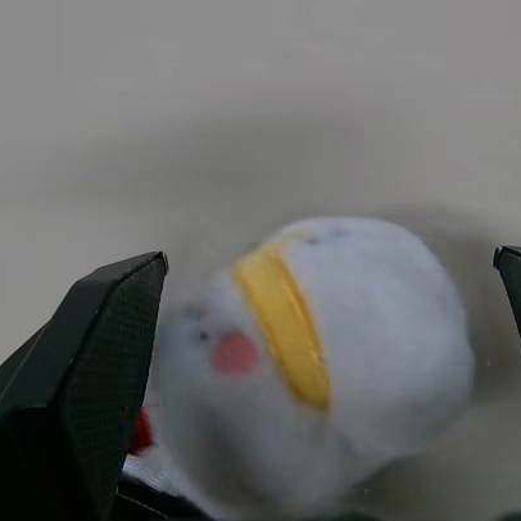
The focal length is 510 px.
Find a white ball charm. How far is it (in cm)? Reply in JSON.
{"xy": [321, 365], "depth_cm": 8.5}
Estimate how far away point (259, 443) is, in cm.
8.7
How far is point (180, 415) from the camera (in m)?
0.093
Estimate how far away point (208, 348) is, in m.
0.095
